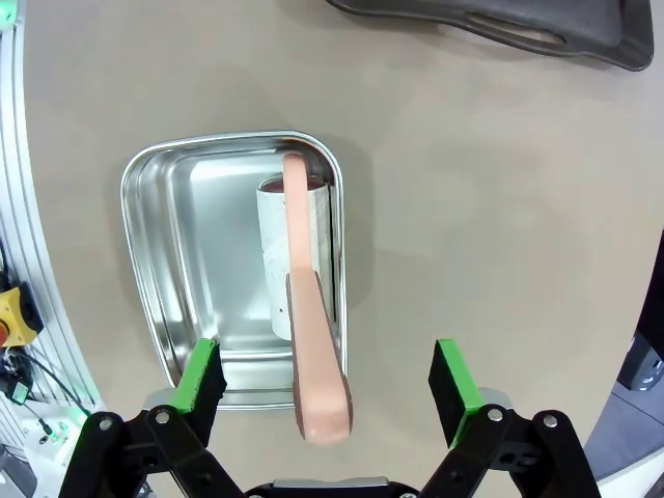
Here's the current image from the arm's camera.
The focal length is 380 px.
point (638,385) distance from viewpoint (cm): 104.4
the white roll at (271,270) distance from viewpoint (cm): 22.9
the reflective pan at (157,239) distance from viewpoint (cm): 23.7
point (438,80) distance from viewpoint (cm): 23.3
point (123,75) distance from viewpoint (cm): 21.5
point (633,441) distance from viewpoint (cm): 132.9
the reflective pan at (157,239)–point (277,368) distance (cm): 13.5
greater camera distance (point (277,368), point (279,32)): point (277,368)
